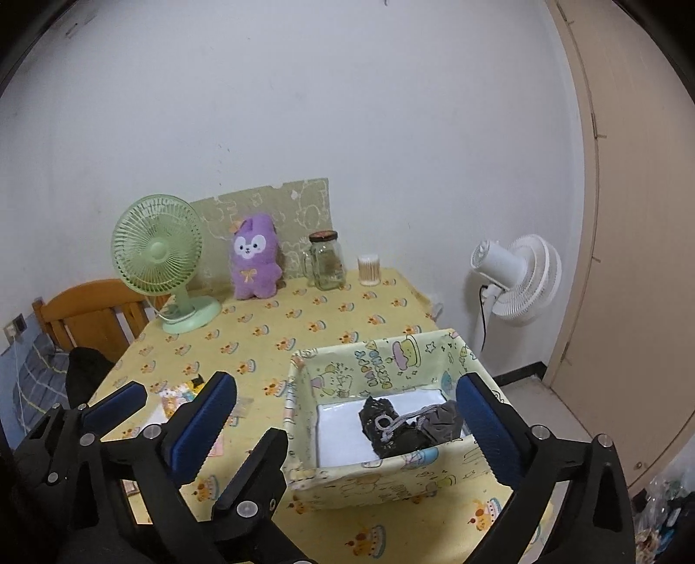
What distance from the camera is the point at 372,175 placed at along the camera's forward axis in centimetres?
68.4

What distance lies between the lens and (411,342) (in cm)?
30.0

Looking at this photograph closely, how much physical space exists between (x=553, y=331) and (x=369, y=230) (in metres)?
1.06

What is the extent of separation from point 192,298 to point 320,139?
0.56 metres

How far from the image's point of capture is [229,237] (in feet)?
2.32

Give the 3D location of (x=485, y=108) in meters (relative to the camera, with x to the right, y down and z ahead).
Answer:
(0.444, -0.604, 0.603)

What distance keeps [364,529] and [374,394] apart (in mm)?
170

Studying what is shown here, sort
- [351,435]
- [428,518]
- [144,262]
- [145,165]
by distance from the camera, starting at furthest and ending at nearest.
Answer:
1. [145,165]
2. [144,262]
3. [351,435]
4. [428,518]

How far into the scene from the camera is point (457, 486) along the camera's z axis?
20.7 centimetres

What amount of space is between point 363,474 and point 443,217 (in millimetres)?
758

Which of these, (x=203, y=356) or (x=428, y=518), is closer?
(x=428, y=518)

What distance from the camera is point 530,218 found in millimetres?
779

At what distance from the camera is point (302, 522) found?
0.632 feet

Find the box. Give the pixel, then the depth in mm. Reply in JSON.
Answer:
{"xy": [369, 480], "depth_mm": 168}

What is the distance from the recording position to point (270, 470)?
3.21 inches

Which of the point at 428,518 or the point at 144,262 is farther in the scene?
the point at 144,262

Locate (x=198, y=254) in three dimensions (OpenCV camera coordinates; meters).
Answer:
(-0.320, -0.096, 0.516)

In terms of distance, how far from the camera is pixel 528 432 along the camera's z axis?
0.06m
